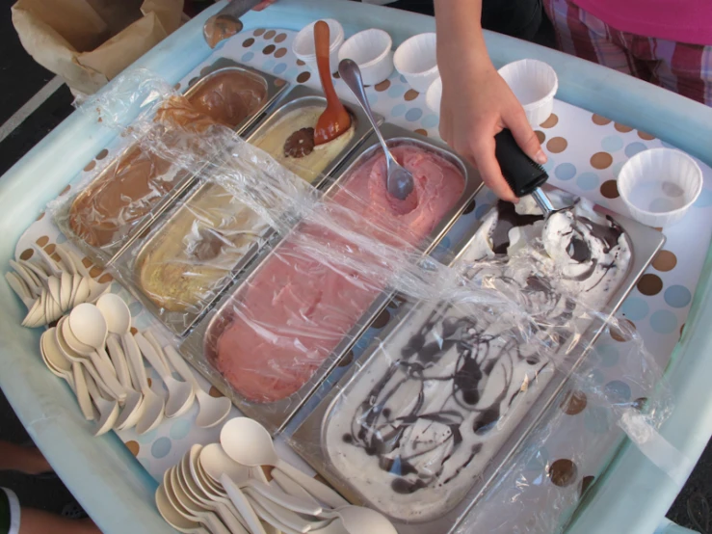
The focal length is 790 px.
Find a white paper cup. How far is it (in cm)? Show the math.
Position in the image: (659, 185)
Edge pixels: (622, 199), (700, 171)
Apparent size = √((700 - 622)² + (199 - 171)²) = 83 px
Physical size ≈ 7.0 cm
Distance = focal length × physical size / apparent size = 790 × 7.0 / 83 = 66.6 cm
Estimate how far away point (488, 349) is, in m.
0.653
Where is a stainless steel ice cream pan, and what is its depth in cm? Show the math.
Position in the image: (224, 307)
Edge pixels: (224, 393), (450, 150)
Apparent size = √((450 - 224)² + (393 - 150)²) = 332 px
Physical size ≈ 30.5 cm
Distance = focal length × physical size / apparent size = 790 × 30.5 / 332 = 72.6 cm
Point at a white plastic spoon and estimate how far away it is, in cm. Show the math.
Position in the image: (265, 454)
Edge pixels: (224, 426), (346, 505)
Apparent size = √((346 - 224)² + (505 - 426)²) = 145 px
Physical size ≈ 12.2 cm
Distance = focal length × physical size / apparent size = 790 × 12.2 / 145 = 66.5 cm
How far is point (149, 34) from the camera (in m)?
1.040
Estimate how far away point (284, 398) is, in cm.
69.0
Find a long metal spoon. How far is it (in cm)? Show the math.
Position in the image: (392, 166)
Edge pixels: (344, 60), (407, 197)
Apparent size = √((407 - 344)² + (197 - 60)²) = 151 px
Physical size ≈ 14.5 cm
Distance = focal length × physical size / apparent size = 790 × 14.5 / 151 = 75.9 cm
